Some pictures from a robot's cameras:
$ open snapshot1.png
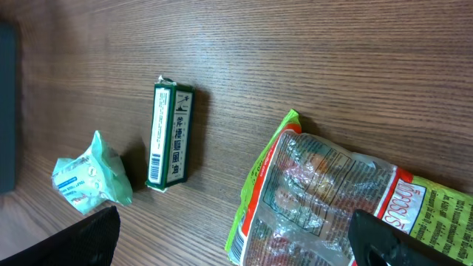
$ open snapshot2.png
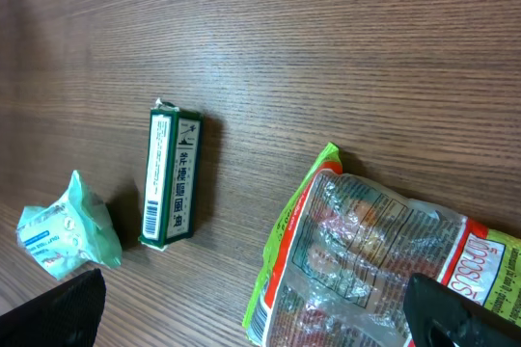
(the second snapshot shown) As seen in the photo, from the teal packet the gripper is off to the right.
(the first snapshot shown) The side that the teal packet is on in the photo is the left.
